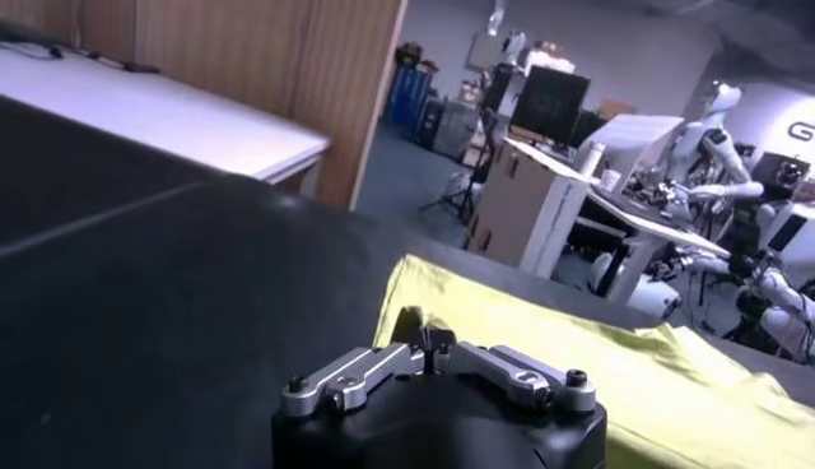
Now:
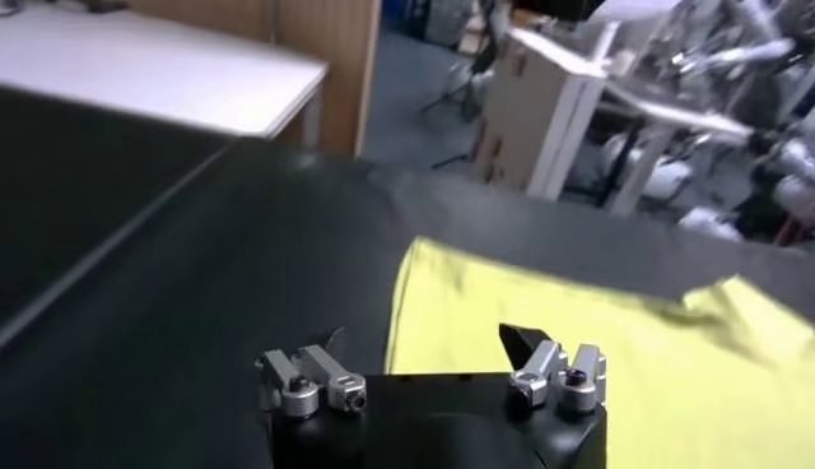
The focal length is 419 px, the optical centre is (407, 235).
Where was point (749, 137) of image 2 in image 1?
[730, 258]
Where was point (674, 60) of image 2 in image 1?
[659, 187]
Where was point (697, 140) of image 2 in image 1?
[682, 262]
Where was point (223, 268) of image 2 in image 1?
[170, 271]
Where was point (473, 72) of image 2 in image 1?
[472, 180]
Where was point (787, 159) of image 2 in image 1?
[769, 285]
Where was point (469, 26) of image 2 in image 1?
[472, 141]
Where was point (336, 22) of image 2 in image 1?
[345, 104]
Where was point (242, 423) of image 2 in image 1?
[134, 413]
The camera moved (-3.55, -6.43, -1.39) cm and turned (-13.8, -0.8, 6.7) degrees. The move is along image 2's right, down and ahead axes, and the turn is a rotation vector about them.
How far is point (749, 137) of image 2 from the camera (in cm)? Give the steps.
In image 1: (730, 258)
Lens distortion: small
Corrected for the turn = (730, 258) rotated by (13.8, 0.8, -6.7) degrees = (743, 116)
Disparity in y = 116 - 137 = -21 px
Pixels from centre = 116 - 235 = -119 px
Depth = (focal length × move down - pixels from centre × move ahead) / disparity = (419 × (-6.43) - (-119) × (-1.39)) / (-21) = (-2694.17 - 165.41) / (-21) = -2859.58 / (-21) = 136.2 cm
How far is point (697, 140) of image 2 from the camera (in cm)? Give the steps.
In image 1: (682, 262)
Lens distortion: small
Corrected for the turn = (682, 262) rotated by (13.8, 0.8, -6.7) degrees = (692, 126)
Disparity in y = 126 - 140 = -14 px
Pixels from centre = 126 - 235 = -109 px
Depth = (focal length × move down - pixels from centre × move ahead) / disparity = (419 × (-6.43) - (-109) × (-1.39)) / (-14) = (-2694.17 - 151.51) / (-14) = -2845.68 / (-14) = 203.3 cm
